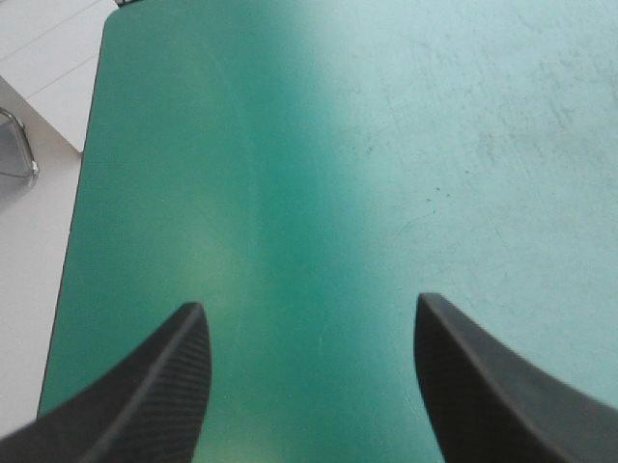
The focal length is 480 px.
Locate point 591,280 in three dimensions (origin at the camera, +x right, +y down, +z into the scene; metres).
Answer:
(0.206, 0.052, 0.348)

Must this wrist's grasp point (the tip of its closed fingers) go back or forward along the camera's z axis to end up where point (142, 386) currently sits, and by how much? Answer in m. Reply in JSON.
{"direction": "back", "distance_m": 0.040}

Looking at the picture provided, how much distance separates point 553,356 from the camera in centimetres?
33.0

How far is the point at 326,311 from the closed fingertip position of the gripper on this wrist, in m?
0.273

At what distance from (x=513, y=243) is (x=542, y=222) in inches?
1.14

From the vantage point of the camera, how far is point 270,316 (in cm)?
39.7

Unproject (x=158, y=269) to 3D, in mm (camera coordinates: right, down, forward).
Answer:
(-138, 58, 451)

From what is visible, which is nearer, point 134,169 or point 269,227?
point 269,227

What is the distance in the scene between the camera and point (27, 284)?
5.249 ft

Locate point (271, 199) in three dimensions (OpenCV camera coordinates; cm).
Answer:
(-3.2, -0.8, 45.9)

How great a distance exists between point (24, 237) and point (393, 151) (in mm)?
1659

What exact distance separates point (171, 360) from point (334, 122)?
417mm

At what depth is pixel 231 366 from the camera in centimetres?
38.4

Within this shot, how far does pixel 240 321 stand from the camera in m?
0.402

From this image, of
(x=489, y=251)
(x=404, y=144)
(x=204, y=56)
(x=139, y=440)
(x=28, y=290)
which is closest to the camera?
(x=139, y=440)

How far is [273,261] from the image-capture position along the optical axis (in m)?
0.423

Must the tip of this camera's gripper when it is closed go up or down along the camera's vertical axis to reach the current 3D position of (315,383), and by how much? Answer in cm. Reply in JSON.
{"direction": "down", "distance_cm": 10.1}

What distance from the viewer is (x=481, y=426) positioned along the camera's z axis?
7.9 cm

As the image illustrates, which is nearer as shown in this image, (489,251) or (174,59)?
(489,251)

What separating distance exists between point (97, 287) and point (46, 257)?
4.471 ft

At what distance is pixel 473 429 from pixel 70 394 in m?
0.412

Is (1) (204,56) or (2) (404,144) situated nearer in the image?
(2) (404,144)

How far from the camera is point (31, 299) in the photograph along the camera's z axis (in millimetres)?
1562

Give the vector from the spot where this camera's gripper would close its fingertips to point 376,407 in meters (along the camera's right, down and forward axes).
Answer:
(0.049, 0.111, 0.222)

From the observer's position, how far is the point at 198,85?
0.573m

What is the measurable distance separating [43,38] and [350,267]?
1.352 m

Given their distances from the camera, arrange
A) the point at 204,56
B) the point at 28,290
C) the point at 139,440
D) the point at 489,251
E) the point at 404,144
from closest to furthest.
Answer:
1. the point at 139,440
2. the point at 489,251
3. the point at 404,144
4. the point at 204,56
5. the point at 28,290
